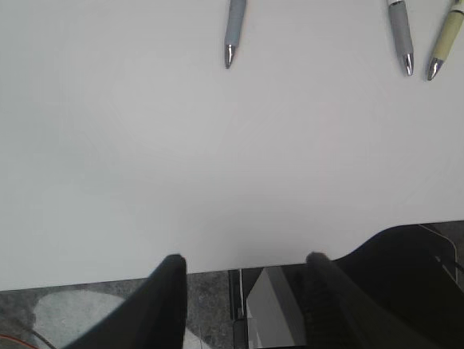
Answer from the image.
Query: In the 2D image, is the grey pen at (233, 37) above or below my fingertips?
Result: above
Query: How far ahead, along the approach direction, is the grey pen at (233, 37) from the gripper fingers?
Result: ~21.0 cm
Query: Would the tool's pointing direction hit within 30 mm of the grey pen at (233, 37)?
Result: no
